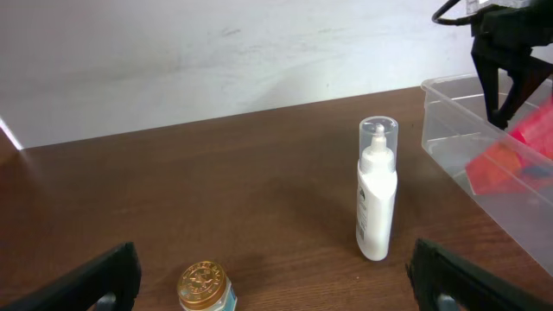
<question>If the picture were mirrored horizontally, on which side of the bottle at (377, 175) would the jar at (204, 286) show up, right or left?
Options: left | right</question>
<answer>right</answer>
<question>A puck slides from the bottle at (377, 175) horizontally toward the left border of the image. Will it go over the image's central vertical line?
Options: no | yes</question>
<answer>yes</answer>
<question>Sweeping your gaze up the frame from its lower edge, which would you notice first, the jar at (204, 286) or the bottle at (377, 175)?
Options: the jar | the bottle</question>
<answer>the jar</answer>
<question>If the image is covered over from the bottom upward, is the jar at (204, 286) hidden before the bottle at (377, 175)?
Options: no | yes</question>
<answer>yes</answer>
